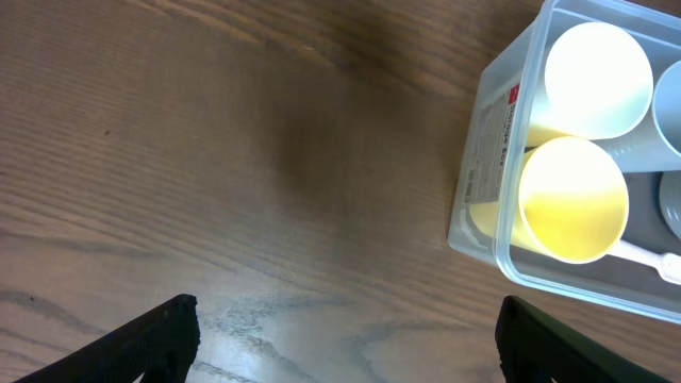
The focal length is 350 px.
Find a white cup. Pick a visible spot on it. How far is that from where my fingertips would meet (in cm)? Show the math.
Where the fingertips would meet: pixel (339, 314), depth ≈ 9.5 cm
White cup: pixel (594, 88), depth ≈ 22.1 cm
Forward = object depth − fingertip depth = 22.1 − 9.5 = 12.6 cm
Right of the fingertips ≈ 16.3 cm
Down from the fingertips ≈ -10.0 cm
Distance = √(forward² + right² + down²) = √(12.6² + 16.3² + (-10.0)²) = 22.9 cm
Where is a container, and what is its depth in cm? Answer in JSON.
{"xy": [618, 283], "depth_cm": 30.8}
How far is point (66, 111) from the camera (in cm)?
25.8
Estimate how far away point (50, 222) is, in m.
0.251
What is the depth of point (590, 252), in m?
0.217
